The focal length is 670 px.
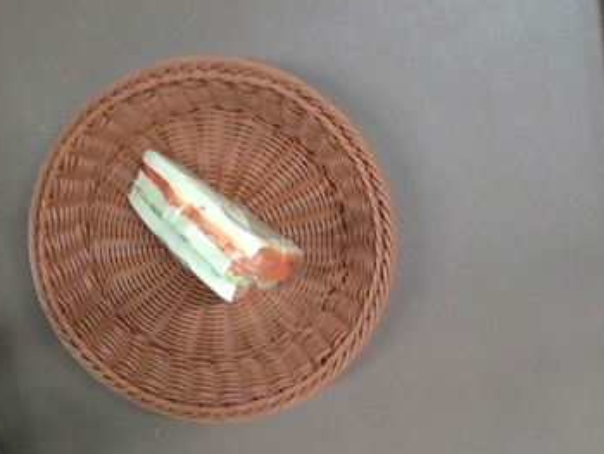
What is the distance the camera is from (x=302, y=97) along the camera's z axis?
0.52m

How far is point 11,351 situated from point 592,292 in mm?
527

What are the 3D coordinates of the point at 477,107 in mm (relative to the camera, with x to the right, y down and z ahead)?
(149, -100, 580)

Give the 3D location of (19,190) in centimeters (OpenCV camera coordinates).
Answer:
(-24.4, -3.1, 57.5)

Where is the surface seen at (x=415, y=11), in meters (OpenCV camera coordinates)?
(0.093, -0.178, 0.568)

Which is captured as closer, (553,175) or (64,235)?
(64,235)

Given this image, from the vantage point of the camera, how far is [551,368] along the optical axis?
61.0cm

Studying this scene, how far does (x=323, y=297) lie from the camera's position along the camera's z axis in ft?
1.89

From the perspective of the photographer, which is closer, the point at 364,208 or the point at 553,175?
the point at 364,208

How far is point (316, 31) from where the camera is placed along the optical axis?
568 mm

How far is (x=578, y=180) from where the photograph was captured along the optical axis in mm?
590

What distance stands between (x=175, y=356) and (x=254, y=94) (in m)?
0.23

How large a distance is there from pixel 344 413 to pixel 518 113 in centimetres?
30.7

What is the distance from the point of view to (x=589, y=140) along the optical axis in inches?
23.06

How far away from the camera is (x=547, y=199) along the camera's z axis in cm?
59.1

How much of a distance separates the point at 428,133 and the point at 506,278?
0.15 m

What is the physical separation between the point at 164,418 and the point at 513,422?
32.3 cm

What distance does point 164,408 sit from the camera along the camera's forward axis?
0.55 metres

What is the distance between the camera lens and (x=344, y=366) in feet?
1.80

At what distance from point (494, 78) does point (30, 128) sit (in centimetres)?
39.6
